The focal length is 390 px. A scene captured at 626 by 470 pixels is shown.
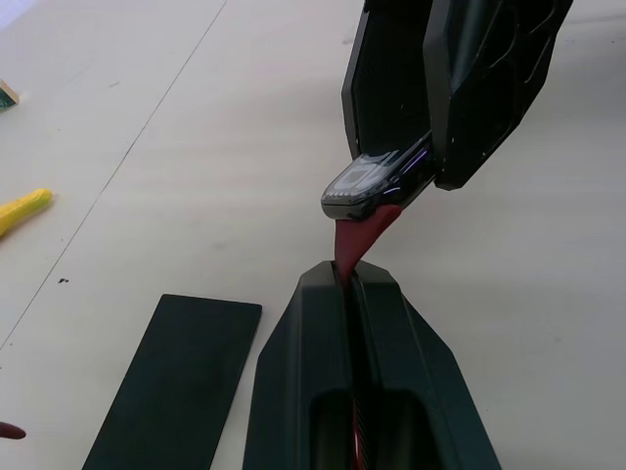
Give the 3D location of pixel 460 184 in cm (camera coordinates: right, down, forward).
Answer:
(3.5, -1.2, 9.1)

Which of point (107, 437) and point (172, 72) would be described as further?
point (172, 72)

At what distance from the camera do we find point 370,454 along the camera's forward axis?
0.065 m

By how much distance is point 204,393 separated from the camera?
6.73 inches

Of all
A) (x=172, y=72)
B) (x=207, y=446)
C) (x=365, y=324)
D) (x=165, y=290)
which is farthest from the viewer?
(x=172, y=72)

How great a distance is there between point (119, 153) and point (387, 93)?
0.264 meters

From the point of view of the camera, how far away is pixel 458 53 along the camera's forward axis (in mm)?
77

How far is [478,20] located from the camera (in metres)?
0.074

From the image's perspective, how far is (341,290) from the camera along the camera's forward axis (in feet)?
0.243

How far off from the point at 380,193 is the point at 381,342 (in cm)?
3.4

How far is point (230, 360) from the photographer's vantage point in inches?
6.99

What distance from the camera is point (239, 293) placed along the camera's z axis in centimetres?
20.2

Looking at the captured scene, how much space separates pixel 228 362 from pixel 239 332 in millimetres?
15

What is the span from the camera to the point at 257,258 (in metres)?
0.213

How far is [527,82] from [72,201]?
0.998 ft

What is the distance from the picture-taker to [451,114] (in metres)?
0.081

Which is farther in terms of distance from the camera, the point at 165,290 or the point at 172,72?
the point at 172,72

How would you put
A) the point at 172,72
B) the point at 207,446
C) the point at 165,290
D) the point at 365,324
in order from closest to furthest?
1. the point at 365,324
2. the point at 207,446
3. the point at 165,290
4. the point at 172,72

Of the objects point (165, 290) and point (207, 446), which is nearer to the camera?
point (207, 446)

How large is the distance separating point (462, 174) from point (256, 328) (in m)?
0.129

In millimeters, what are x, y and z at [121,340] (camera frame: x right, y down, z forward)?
(-101, 56, 203)

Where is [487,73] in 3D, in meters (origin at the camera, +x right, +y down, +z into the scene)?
(0.037, -0.034, 0.080)

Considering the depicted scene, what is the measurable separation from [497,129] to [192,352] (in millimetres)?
161
